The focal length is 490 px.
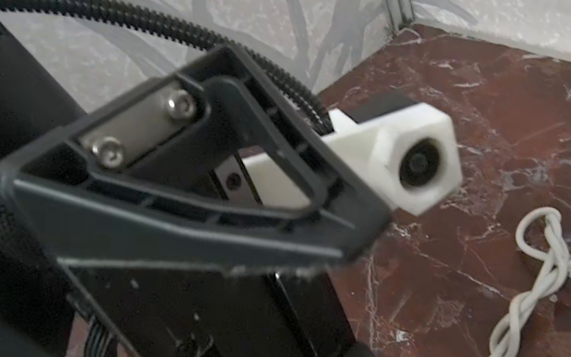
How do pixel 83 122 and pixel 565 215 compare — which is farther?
pixel 565 215

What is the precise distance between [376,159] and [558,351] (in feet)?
0.746

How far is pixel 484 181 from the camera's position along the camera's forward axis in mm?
461

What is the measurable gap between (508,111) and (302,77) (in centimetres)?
35.2

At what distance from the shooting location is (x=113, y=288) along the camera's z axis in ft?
0.462

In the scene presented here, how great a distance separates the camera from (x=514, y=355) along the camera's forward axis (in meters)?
0.309

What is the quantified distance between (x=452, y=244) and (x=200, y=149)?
1.111 feet

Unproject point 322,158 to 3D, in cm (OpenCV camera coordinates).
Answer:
(0.9, -0.4, 11.1)

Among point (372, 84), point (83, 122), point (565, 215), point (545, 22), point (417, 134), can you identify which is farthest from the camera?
point (372, 84)

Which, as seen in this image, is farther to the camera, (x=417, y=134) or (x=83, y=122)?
(x=417, y=134)

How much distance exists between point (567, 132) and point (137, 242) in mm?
472

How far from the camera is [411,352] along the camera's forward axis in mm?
360

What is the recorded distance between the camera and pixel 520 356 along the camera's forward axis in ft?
1.044

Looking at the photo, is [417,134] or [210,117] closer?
[210,117]

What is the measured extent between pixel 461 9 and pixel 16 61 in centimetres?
66.2

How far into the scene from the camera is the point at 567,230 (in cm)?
37.8

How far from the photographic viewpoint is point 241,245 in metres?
0.099

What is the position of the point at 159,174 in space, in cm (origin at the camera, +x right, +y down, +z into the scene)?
(-2.9, 0.0, 12.9)

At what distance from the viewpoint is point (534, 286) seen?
333 millimetres

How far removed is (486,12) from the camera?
67.1cm

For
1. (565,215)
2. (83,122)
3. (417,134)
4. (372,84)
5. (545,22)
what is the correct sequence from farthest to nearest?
(372,84), (545,22), (565,215), (417,134), (83,122)

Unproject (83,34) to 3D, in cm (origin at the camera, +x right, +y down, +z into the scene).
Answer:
(-22.4, -14.9, 65.4)

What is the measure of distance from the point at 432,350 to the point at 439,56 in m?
0.422
